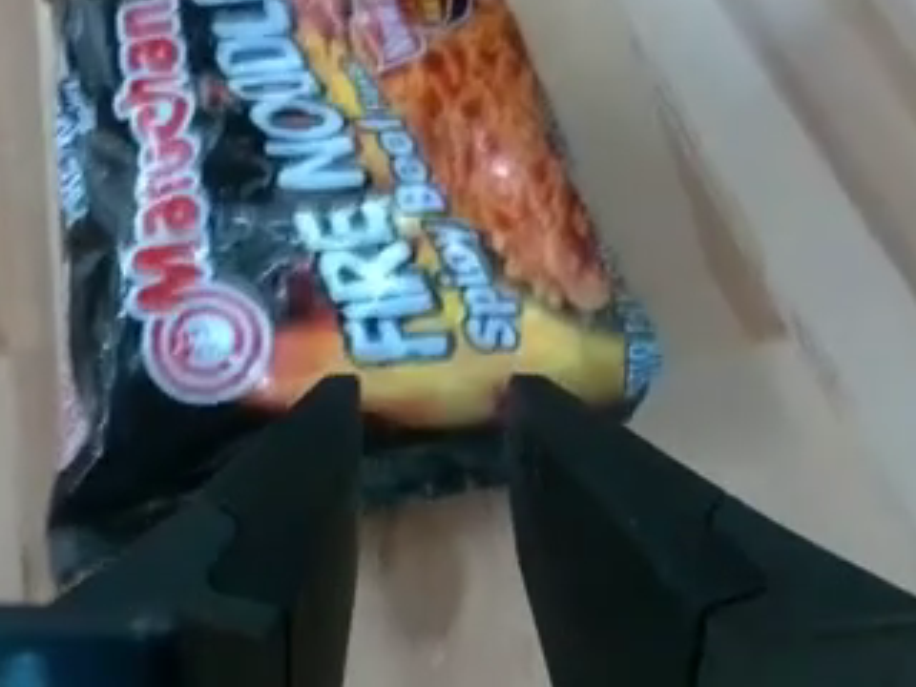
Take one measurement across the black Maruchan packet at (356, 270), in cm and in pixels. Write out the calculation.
Real size: about 10.7 cm
Opposite edges: (65, 276), (608, 265)
Size in pixels = sqrt((608 - 65)^2 + (276 - 265)^2) = 543 px
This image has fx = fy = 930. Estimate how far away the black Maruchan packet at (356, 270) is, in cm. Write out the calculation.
Depth = focal length * real size / size in pixels = 930 * 10.7 / 543 = 18.3 cm
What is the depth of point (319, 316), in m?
0.172
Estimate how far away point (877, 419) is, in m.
0.222
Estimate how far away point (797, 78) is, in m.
0.296
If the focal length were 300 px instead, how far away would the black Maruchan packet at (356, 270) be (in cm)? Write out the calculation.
Depth = focal length * real size / size in pixels = 300 * 10.7 / 543 = 5.9 cm
